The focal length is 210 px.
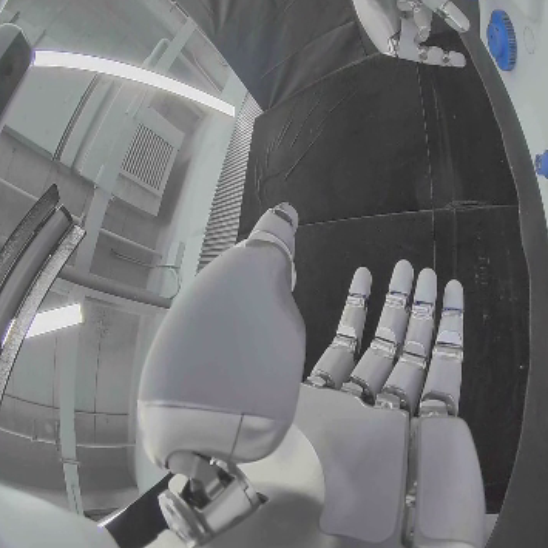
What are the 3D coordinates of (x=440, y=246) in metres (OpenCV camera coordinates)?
(0.499, -0.065, 0.500)

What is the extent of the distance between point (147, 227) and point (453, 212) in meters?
2.672

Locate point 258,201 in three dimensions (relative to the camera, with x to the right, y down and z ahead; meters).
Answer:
(-0.097, -0.351, 1.241)

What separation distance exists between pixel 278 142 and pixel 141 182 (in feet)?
5.008

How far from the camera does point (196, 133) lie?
87.84 inches

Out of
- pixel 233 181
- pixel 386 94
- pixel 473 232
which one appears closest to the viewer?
pixel 473 232

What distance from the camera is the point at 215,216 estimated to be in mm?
1651

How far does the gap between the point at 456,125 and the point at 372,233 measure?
46.2cm

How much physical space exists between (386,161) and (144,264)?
2.487m

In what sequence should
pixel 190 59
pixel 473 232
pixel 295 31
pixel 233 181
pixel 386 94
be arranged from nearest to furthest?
pixel 473 232, pixel 386 94, pixel 295 31, pixel 233 181, pixel 190 59

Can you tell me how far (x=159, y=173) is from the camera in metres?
2.004

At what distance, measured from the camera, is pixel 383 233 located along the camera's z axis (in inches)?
25.71

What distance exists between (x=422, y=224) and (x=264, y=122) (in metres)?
1.251

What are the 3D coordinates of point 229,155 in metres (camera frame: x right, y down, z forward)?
(-0.427, -0.866, 1.792)

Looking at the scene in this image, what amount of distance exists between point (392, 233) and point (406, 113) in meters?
0.427

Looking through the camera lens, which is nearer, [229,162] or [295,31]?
[295,31]

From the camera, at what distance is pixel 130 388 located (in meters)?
1.951

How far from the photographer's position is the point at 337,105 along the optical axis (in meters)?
0.904

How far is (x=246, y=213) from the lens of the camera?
51.71 inches

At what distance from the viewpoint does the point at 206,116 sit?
2131mm

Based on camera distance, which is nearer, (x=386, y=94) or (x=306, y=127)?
(x=386, y=94)

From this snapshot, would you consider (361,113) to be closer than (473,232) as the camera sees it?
No

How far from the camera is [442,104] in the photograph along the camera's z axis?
20.39 inches
